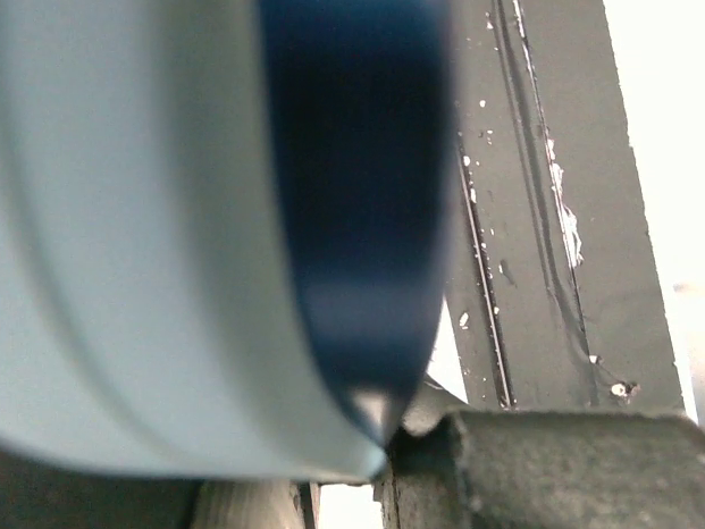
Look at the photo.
Let me know the depth of the surface at [626, 353]. I need it in cm. Leave out the unit. 32.2
Is the surface at [579, 120] less than 20 centimeters out from the lens? Answer yes or no. no
What's the range from the camera to the surface at [569, 328] in cm? Leave out the unit. 32.6
Which has the lower depth value, the surface at [623, 252] or the surface at [28, 483]? surface at [28, 483]
What is the distance between the camera and the surface at [536, 126] in cm? Leave out the unit. 32.4
depth from camera for the surface at [542, 312]
I need it in cm. Leave out the unit. 32.8
